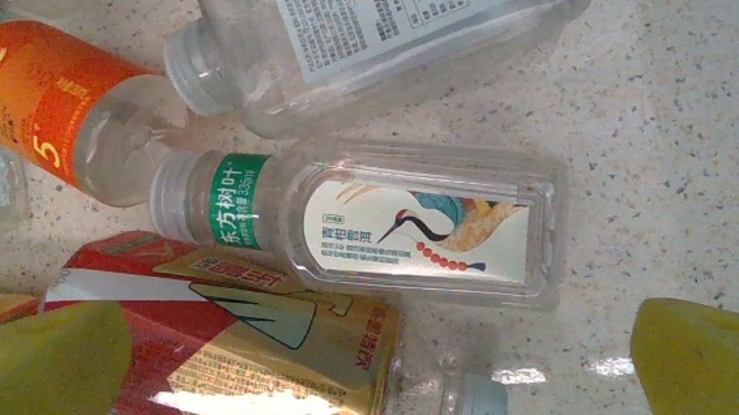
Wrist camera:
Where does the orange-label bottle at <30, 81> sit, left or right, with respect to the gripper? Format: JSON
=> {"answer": "left"}
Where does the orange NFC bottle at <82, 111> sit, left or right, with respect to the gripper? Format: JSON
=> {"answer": "left"}
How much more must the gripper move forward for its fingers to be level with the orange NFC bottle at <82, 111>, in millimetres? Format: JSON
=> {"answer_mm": 107}
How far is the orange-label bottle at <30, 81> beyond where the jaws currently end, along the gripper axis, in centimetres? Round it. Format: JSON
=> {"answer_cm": 12}
